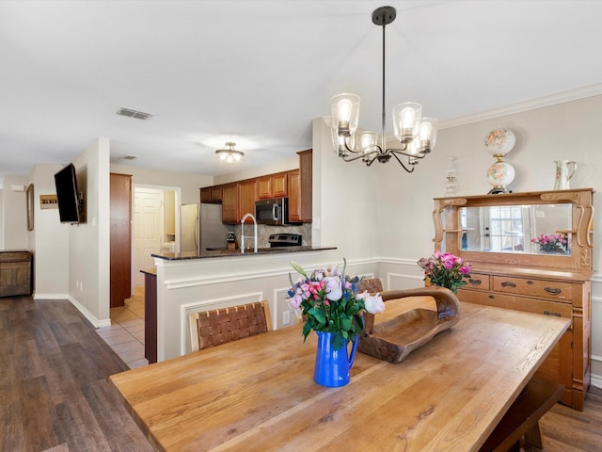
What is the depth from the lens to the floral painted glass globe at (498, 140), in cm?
287.5
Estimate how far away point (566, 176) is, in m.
2.598
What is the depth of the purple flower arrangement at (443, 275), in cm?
183.7
